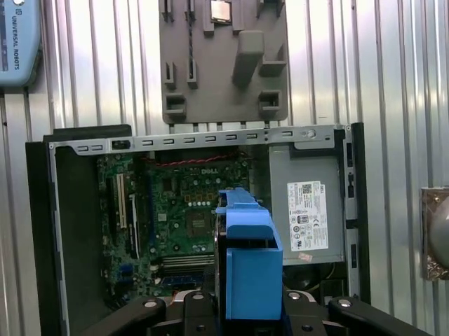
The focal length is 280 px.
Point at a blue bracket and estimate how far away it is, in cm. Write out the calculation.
Location: (253, 267)
Opposite edges: (226, 256), (282, 251)
Size in the image = √((282 - 226)² + (256 - 251)²) = 56 px
Real size ≈ 2.1 cm
Depth = focal length · real size / size in the image = 280 · 2.1 / 56 = 10.5 cm
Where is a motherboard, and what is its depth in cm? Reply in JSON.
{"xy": [158, 206], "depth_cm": 45.2}
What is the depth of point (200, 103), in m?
0.461
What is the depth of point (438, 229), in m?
0.457
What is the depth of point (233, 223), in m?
0.108
